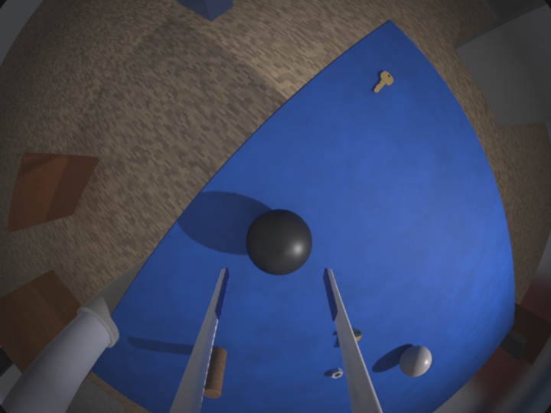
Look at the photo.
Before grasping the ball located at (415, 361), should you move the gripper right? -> yes
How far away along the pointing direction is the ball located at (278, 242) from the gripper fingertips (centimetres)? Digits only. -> 4.2
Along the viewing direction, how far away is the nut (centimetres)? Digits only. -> 27.5
